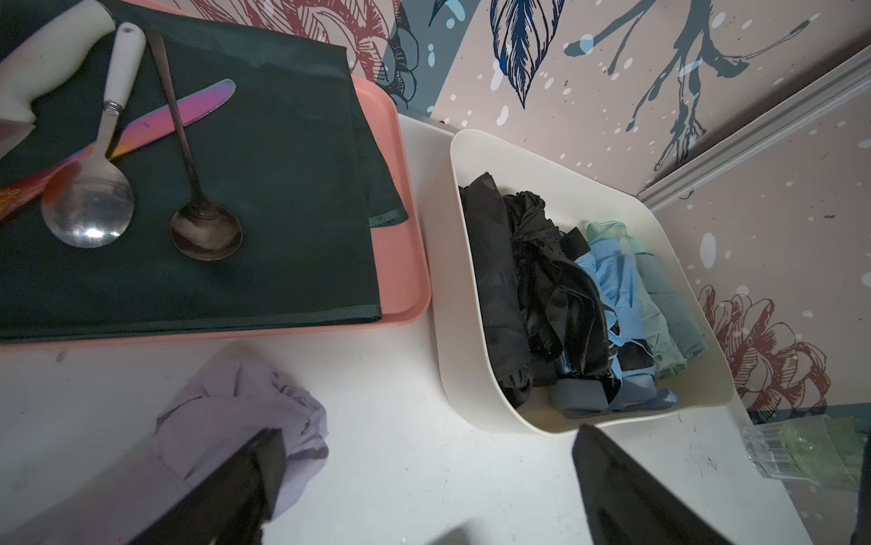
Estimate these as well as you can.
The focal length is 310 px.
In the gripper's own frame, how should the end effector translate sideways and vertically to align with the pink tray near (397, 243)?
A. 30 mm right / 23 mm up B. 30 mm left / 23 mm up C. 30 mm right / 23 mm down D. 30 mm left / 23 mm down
D. 30 mm left / 23 mm down
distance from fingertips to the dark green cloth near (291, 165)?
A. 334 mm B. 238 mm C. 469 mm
B. 238 mm
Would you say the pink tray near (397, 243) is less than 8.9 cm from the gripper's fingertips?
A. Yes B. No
B. No
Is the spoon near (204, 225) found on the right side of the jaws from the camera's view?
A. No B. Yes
A. No
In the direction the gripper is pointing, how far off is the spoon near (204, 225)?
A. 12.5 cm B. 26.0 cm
A. 12.5 cm
